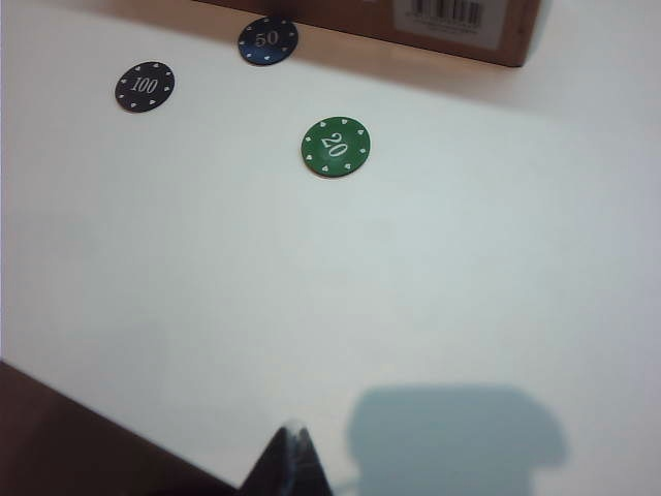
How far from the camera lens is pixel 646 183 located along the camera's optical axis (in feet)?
0.75

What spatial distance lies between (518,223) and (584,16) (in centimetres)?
14.1

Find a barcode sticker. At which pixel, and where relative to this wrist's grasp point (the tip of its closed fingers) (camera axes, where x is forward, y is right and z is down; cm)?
(465, 21), offset (15.6, 7.8, -15.7)

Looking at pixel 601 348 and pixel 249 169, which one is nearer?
pixel 601 348

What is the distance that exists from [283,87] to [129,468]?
218 millimetres

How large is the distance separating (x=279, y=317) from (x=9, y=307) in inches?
5.88

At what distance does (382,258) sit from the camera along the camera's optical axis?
23.3 cm

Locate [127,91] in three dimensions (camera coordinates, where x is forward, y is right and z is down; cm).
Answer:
(30.0, -13.3, -9.9)

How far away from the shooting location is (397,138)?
0.26 metres

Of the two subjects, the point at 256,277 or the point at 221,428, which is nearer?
the point at 221,428

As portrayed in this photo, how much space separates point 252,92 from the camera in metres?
0.29

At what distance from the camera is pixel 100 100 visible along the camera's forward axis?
0.30 meters

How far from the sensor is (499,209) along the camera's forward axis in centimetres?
23.5

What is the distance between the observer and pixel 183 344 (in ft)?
0.76

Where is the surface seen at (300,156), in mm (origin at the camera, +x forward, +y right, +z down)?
(264, -20, -51)

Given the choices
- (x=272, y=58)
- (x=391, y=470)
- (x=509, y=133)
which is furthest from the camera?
(x=272, y=58)

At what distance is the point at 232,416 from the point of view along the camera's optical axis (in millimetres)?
214

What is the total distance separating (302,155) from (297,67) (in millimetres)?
65
